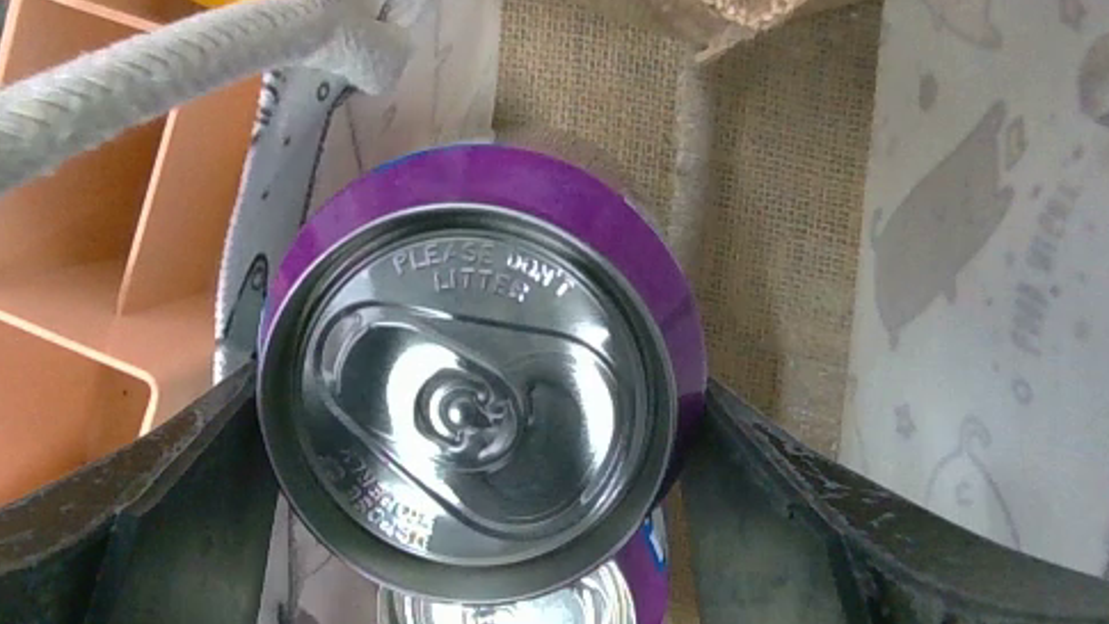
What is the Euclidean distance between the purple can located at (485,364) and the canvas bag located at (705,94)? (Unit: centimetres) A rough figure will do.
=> about 18 cm
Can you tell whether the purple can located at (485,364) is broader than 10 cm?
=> no
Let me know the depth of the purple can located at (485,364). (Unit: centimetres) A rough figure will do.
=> about 12 cm
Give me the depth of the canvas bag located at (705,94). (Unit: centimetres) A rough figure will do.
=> about 27 cm
